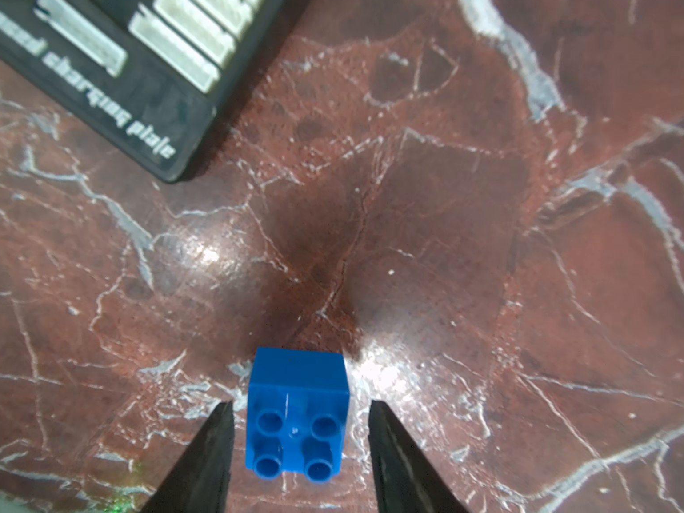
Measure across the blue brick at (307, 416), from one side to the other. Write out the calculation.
Actual span ≈ 3.0 cm
Edges: (247, 412), (346, 419)
Apparent span = √((346 − 247)² + (419 − 412)²) = 99 px
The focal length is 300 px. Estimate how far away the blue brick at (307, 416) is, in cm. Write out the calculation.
Depth = focal length × actual span / apparent span = 300 × 3.0 / 99 = 9.1 cm
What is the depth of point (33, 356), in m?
0.111
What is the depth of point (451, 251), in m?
0.098
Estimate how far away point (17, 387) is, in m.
0.115
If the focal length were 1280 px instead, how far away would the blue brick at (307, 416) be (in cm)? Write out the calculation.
Depth = focal length × actual span / apparent span = 1280 × 3.0 / 99 = 38.8 cm
